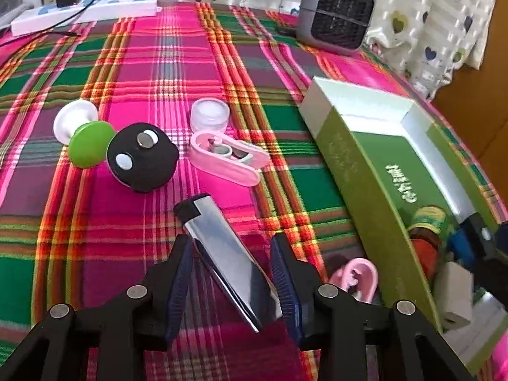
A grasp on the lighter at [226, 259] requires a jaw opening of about 2.1 cm.
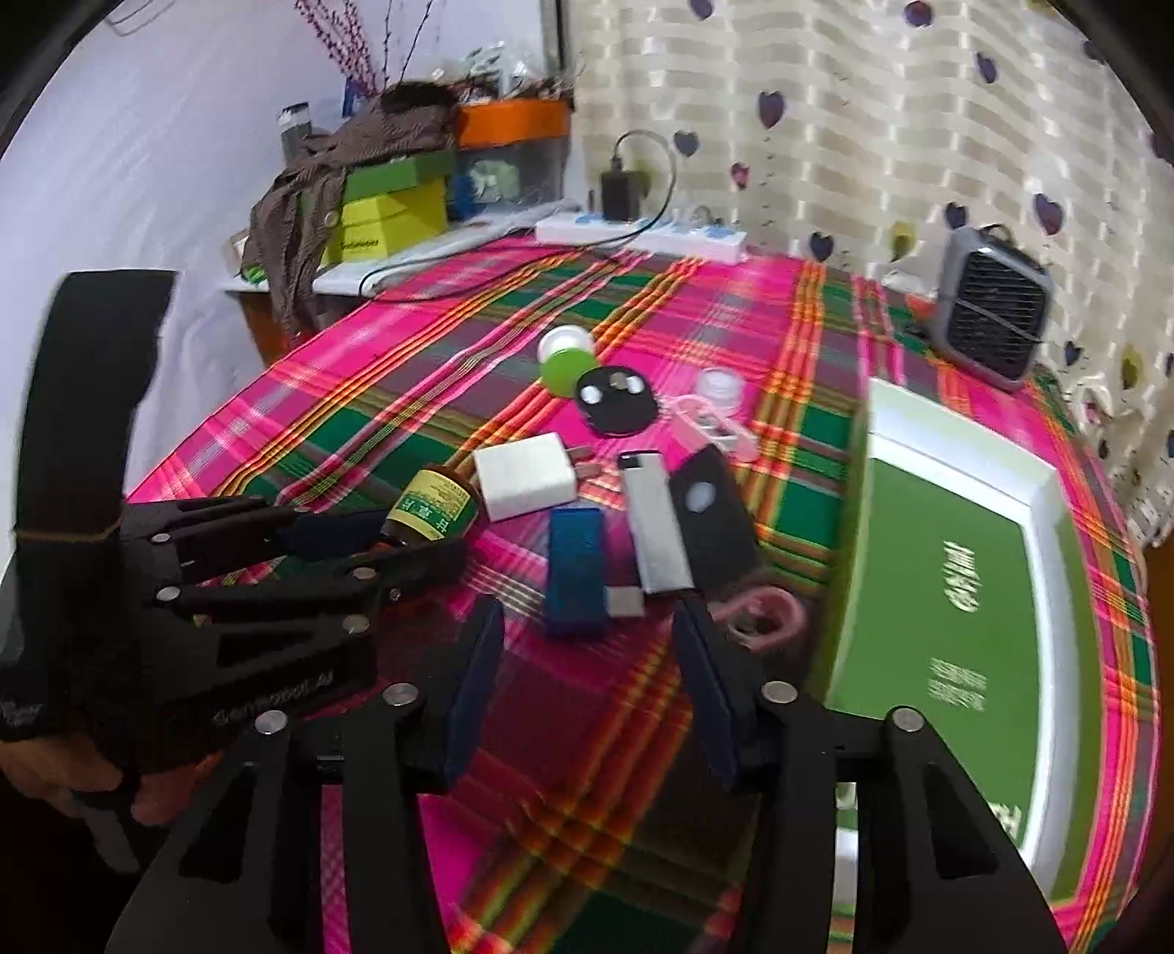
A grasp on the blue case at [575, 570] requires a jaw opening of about 2.1 cm.
